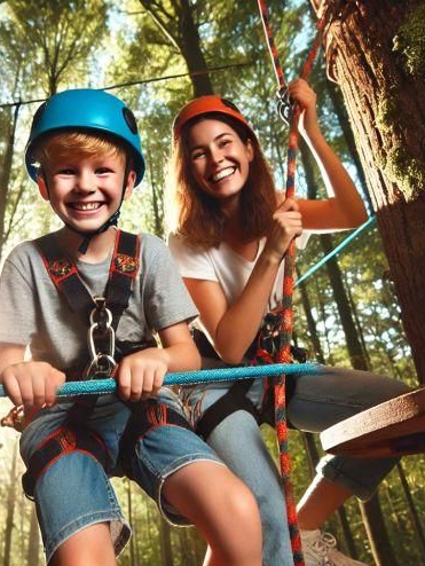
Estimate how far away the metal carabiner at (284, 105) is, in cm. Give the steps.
Opposite edges: (283, 86), (286, 125)
True span ≈ 16.4 cm
Apparent span = √((286 − 283)² + (125 − 86)²) = 39 px
Focal length ≈ 490 px
Depth = focal length × true span ÷ apparent span = 490 × 16.4 ÷ 39 = 206.1 cm
